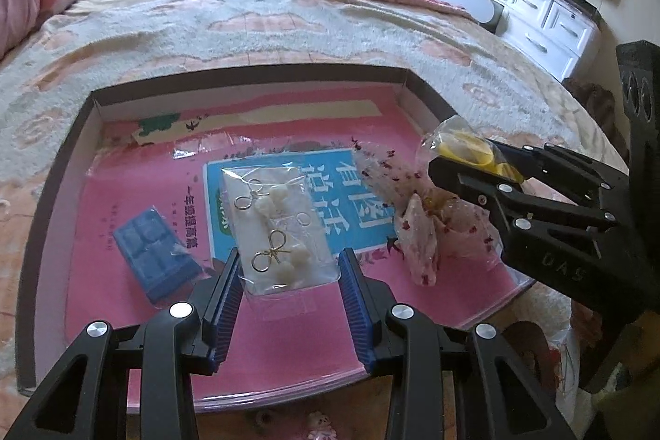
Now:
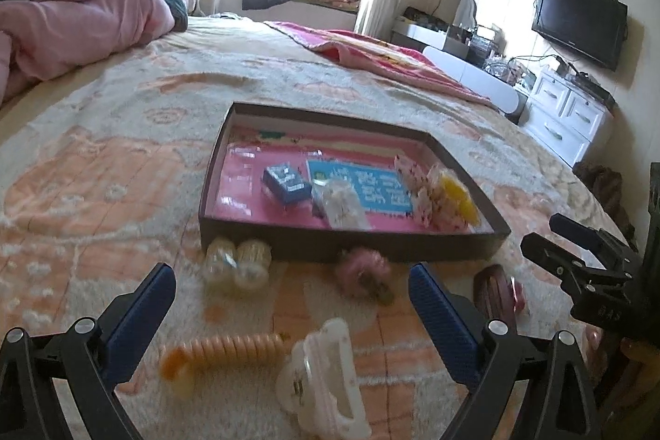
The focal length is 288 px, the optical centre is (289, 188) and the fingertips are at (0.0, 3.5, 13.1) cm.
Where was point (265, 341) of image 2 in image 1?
out of view
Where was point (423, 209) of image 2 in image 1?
[422, 248]
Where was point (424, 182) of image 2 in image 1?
[412, 183]
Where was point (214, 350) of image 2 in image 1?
out of view
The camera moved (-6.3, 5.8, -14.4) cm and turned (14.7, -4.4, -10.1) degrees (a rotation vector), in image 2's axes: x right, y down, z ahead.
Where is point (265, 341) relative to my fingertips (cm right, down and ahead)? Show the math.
In image 1: out of view, so can't triangulate
Depth ~ 14.4 cm
Right of the camera ~ -1.4 cm
Down from the camera ~ 8.5 cm
From the fingertips = (right, down, depth) - fingertips = (-1.4, 8.5, 14.4) - (0.0, 3.5, 13.1) = (-1.4, 5.0, 1.3) cm
If I closed now, would that point be between the fingertips? no
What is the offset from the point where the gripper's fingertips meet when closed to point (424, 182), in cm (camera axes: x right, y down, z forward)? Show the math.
In image 1: (412, 183)
Lens distortion: small
With the camera's turn undone = (412, 183) rotated by (-14.7, 4.4, 10.1) degrees = (437, 285)
Disparity in y = 285 - 182 = 103 px
Pixels from centre = 285 - 188 = 97 px
Depth = (focal length * move down - pixels from centre * move ahead) / disparity = (288 * 5.8 - 97 * (-14.4)) / 103 = (1670.4 - (-1396.8)) / 103 = 3067.2 / 103 = 29.8 cm
Right of the camera ~ 15.1 cm
Down from the camera ~ -0.7 cm
From the fingertips = (right, down, depth) - fingertips = (15.1, -0.7, 29.8) - (0.0, 3.5, 13.1) = (15.1, -4.2, 16.7) cm
If I closed now, would that point be between the fingertips? no
